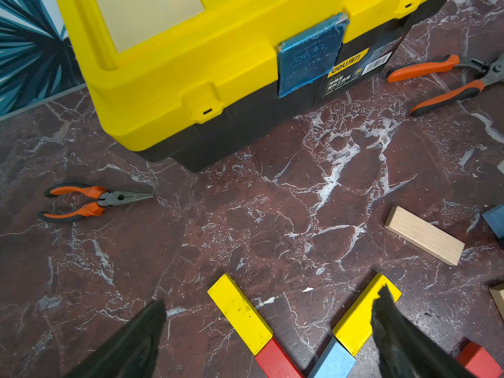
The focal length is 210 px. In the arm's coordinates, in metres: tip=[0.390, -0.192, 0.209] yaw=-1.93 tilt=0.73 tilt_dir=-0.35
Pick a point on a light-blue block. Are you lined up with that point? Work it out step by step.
Light-blue block: at (335, 363)
Spot straight below the gripper: (268, 269)
Offset right in the image ~ 0.077 m
Offset up in the image ~ -0.094 m
Image right, in the arm's axes = (cos(yaw), sin(yaw)) = (cos(-1.93), sin(-1.93)) = (-0.352, -0.936)
Image up, in the arm's axes = (-sin(yaw), cos(yaw)) = (0.936, -0.352)
Move = offset right * image right + offset up * image up = 0.077 * (-0.352, -0.936) + (-0.094) * (0.936, -0.352) = (-0.115, -0.039) m
Target = tip + move = (0.390, -0.192) + (-0.115, -0.039) = (0.275, -0.231) m
Length of the move = sqrt((-0.115)**2 + (-0.039)**2) = 0.121 m
Lined up (within 0.02 m)? 0.121 >= 0.02, so no
